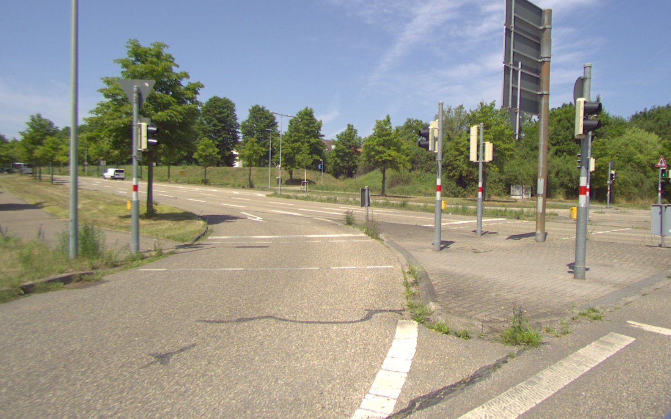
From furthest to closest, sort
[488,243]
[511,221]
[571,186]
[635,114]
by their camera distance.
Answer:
[635,114] → [571,186] → [511,221] → [488,243]

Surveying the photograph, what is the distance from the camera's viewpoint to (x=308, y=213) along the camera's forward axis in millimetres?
22441

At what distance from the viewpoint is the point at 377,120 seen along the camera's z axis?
4171 cm

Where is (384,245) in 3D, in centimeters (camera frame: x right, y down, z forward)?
(133, 91, 1126)

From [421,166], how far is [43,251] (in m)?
47.8

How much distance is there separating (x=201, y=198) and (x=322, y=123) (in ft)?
133

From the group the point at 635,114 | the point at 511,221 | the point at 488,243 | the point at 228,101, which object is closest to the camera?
the point at 488,243

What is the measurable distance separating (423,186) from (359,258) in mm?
40879

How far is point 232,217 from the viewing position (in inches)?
813

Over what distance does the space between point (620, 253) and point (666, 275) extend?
6.16ft

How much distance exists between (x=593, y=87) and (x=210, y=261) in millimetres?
7842

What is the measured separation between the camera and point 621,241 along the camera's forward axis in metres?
11.8

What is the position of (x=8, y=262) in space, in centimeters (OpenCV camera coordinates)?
(-544, 84, 733)

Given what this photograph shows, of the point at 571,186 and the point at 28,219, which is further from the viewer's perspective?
the point at 571,186

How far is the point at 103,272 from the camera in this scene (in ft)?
25.0

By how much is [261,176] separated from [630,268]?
63.5m

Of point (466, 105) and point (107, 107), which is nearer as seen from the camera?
point (107, 107)

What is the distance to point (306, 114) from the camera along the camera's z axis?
72.3 meters

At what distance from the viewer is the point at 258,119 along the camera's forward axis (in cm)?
7465

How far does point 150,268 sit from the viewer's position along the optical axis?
8.23 metres

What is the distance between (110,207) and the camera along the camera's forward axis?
73.4ft

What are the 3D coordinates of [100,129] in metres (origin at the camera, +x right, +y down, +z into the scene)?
(-9.25, -3.05, 16.99)

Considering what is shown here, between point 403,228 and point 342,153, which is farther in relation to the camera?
point 342,153
